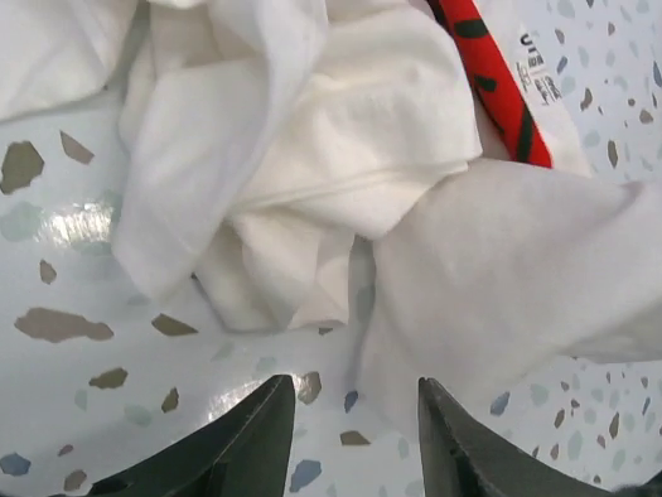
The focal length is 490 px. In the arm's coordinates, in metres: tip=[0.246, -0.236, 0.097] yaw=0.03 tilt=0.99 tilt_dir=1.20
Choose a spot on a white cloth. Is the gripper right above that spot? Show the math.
White cloth: at (336, 95)
Going straight down, the gripper lands at: (258, 365)
Gap right in the picture ≈ 0.005 m
Gap up in the picture ≈ 0.101 m
Picture right, in the arm's axes = (cos(yaw), sin(yaw)) = (cos(0.03), sin(0.03)) = (1.000, 0.030)
Picture up, in the arm's axes = (-sin(yaw), cos(yaw)) = (-0.030, 1.000)
Move = gap right * picture right + gap up * picture up = 0.005 * (1.000, 0.030) + 0.101 * (-0.030, 1.000) = (0.002, 0.101) m
Target = tip + move = (0.246, -0.236) + (0.002, 0.101) = (0.248, -0.135) m
Distance to move = sqrt(0.002^2 + 0.101^2) = 0.101 m
Lined up (within 0.02 m)? 0.101 >= 0.02, so no
